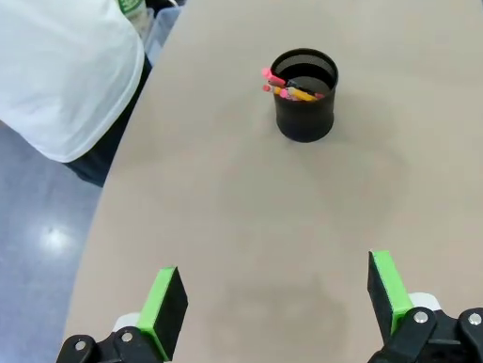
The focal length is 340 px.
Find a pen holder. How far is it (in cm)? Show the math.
Location: (303, 120)
Edges: (304, 49), (304, 141)
Apparent size = 141 - 49 = 92 px
True size ≈ 12.4 cm
Distance = focal length * true size / apparent size = 340 * 12.4 / 92 = 45.8 cm
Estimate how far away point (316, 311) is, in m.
0.39
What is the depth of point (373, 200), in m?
0.43
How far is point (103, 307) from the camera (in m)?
0.41
